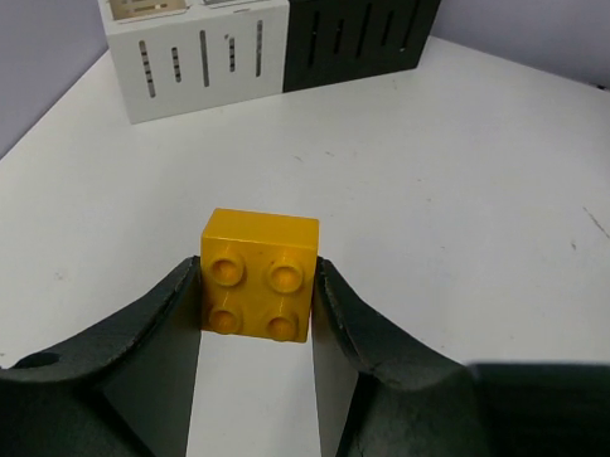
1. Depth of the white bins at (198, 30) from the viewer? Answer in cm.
48.9 cm
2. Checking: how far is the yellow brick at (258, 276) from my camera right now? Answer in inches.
5.2 in
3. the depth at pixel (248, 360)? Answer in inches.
17.2 in
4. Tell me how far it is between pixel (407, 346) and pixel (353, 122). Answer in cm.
53.5 cm
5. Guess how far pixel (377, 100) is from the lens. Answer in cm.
62.2 cm
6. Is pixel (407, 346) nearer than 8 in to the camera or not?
yes
